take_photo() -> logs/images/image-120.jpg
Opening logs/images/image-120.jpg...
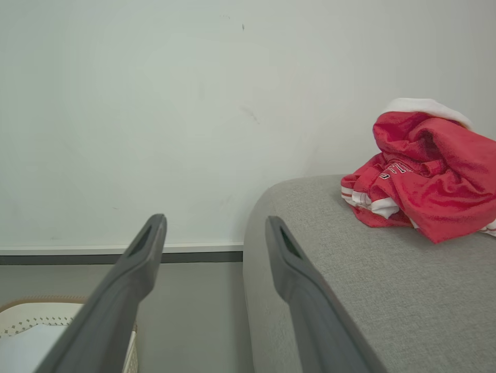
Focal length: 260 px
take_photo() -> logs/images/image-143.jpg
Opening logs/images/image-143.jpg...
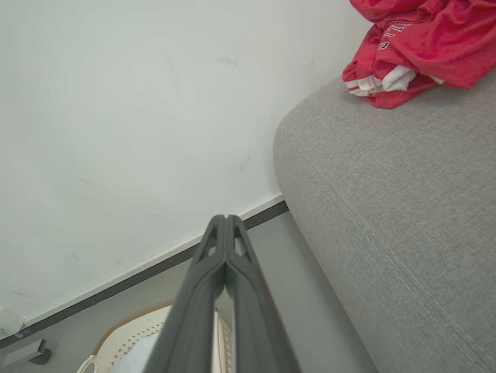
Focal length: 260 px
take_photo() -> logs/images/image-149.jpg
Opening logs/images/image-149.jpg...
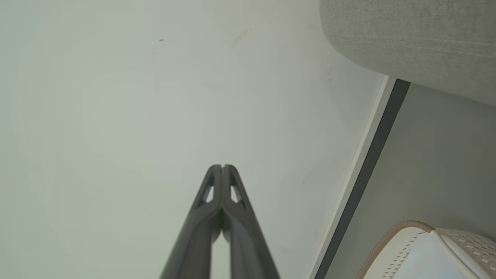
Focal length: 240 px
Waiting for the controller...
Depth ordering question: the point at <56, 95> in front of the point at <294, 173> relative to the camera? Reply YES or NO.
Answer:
YES
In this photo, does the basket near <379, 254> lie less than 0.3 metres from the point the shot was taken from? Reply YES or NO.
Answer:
NO
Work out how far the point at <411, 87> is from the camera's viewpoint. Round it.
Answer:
Its depth is about 0.61 metres.
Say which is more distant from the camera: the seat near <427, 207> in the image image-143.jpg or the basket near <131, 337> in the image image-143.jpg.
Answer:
Farther: the basket
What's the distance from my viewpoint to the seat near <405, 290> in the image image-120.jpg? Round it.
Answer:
0.25 metres.
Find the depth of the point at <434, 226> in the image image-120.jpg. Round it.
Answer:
It's 0.28 metres away.
